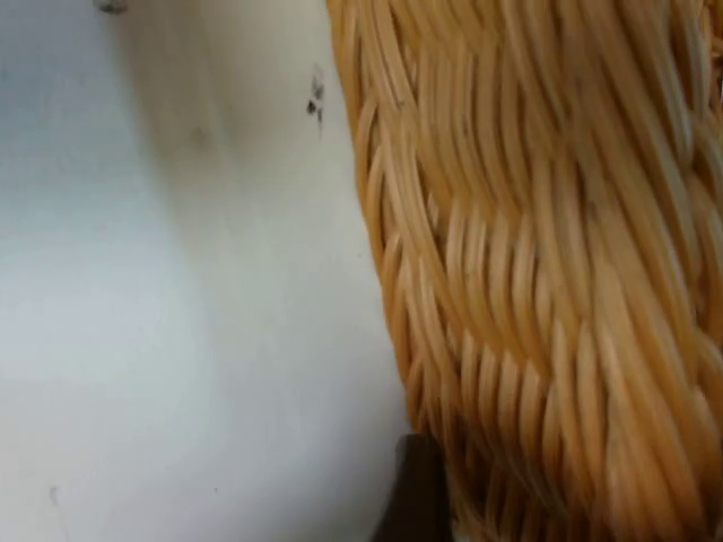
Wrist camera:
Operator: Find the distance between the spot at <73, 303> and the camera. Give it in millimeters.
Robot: ~99 mm
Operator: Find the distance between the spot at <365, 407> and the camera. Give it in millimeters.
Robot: ~140 mm
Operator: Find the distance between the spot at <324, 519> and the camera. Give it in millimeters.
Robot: ~134 mm
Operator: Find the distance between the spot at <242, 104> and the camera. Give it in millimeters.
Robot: ~117 mm
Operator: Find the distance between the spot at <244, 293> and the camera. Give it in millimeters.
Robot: ~119 mm
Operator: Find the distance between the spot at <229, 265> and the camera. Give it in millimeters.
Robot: ~116 mm
